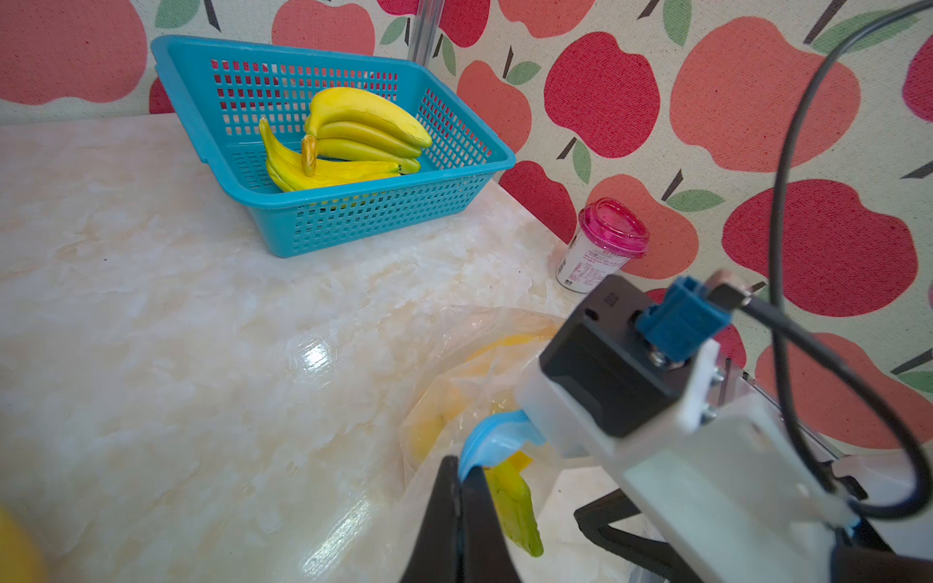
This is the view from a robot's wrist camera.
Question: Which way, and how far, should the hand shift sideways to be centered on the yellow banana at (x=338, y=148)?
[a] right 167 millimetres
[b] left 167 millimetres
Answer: [b] left 167 millimetres

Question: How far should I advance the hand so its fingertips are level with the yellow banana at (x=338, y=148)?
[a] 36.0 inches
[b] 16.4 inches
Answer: [b] 16.4 inches

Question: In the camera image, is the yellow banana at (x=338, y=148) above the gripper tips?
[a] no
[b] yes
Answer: [b] yes

